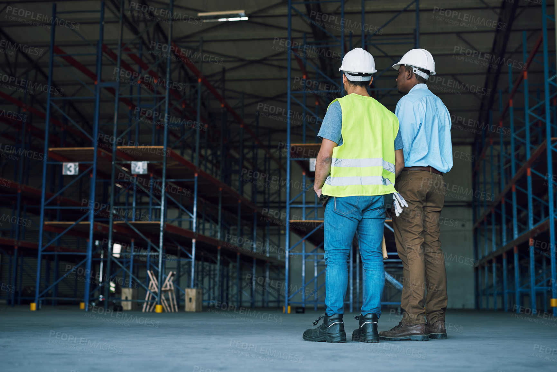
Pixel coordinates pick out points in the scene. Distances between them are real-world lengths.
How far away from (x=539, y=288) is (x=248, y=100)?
1487 cm

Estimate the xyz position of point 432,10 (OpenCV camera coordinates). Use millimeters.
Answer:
(5059, -5755, 18016)

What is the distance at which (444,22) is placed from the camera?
18406mm

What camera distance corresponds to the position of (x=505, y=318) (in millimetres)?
9289

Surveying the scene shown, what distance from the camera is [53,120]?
62.8ft

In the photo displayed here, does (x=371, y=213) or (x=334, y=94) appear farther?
(x=334, y=94)

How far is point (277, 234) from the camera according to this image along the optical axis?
3011 cm

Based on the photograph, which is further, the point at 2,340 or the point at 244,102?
the point at 244,102

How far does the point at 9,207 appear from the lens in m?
19.6

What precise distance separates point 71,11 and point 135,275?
1640 cm

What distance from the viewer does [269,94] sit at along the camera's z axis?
23.4m

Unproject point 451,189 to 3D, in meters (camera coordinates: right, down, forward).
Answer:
(8.76, 0.16, 27.77)

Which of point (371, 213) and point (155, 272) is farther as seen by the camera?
point (155, 272)

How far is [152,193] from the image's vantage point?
15.0m

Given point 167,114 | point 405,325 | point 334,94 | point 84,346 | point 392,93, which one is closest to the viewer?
point 84,346

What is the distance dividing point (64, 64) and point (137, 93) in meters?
3.74

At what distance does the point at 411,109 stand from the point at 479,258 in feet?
79.0

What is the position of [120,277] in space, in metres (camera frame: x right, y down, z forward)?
(-8.16, 4.69, 28.34)

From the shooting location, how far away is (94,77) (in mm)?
15422

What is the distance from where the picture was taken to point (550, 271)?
18812mm

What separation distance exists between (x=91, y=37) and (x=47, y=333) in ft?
56.4

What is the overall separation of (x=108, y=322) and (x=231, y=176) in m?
23.3

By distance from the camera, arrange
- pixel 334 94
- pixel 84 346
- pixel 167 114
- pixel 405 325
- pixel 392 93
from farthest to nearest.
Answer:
pixel 392 93 > pixel 334 94 > pixel 167 114 > pixel 405 325 > pixel 84 346
